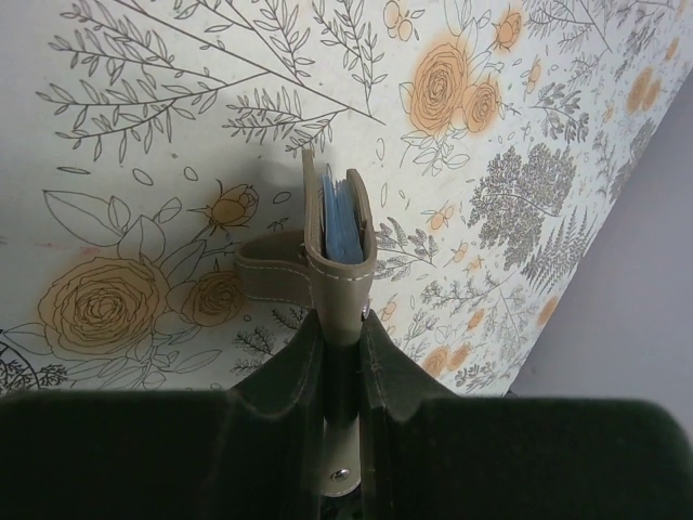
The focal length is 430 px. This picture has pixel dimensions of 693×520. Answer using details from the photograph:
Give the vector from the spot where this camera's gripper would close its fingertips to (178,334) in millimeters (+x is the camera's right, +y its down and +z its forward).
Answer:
(-66, 8, 20)

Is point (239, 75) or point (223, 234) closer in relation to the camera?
point (239, 75)

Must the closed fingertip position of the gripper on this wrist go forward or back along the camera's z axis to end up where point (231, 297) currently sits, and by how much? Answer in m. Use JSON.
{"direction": "forward", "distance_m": 0.030}

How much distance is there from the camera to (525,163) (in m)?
0.296

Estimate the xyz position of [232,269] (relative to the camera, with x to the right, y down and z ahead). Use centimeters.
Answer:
(-4.7, 0.2, 17.3)

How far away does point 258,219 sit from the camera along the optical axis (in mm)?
170

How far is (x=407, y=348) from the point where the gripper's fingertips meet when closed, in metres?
0.166

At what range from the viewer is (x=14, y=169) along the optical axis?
0.367 ft

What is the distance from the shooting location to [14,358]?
13.3cm

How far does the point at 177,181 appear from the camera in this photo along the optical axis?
14.2cm

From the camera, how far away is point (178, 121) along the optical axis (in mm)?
133

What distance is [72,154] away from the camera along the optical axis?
0.119m

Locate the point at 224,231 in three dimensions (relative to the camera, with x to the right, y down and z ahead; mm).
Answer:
(-47, -13, 163)

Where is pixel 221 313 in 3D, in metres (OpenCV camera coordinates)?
(-0.053, 0.021, 0.179)

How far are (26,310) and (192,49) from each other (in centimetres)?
9.4

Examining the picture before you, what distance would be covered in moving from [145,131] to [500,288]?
0.314 metres

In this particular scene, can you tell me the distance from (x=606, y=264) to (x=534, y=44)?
372 millimetres

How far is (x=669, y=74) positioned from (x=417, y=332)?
0.366m

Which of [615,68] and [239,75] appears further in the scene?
[615,68]

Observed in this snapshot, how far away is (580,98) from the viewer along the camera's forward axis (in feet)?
1.007

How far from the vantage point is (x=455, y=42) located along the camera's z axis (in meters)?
0.198

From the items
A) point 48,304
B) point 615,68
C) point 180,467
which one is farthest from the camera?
point 615,68

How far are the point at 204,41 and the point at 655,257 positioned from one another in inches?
21.31

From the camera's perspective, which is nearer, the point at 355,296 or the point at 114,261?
the point at 355,296

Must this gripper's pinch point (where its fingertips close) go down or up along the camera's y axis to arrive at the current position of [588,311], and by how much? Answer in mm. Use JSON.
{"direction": "down", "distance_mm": 39}

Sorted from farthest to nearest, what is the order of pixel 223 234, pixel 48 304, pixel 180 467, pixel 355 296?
1. pixel 223 234
2. pixel 48 304
3. pixel 355 296
4. pixel 180 467
